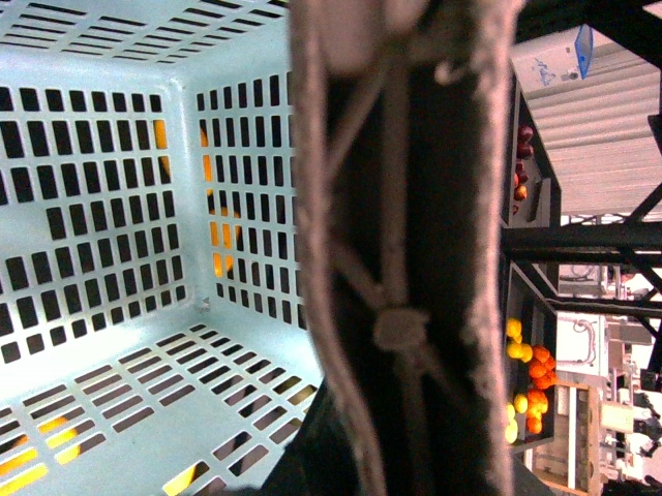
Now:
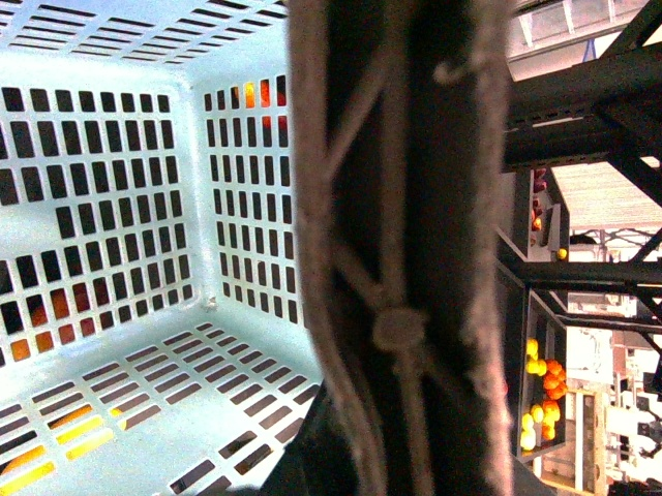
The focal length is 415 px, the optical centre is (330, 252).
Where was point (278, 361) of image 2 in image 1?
[273, 361]
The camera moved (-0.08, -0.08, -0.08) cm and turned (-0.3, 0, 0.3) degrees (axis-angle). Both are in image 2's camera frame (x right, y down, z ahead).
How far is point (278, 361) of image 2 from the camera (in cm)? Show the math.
Match in image 1: (273, 361)
Lens distortion: small
Corrected for the turn = (273, 361) rotated by (0.3, 0, -0.3) degrees = (274, 359)
Shift in x = 274 - 278 = -4 px, too small to triangulate
Estimated depth ≈ 30.3 cm
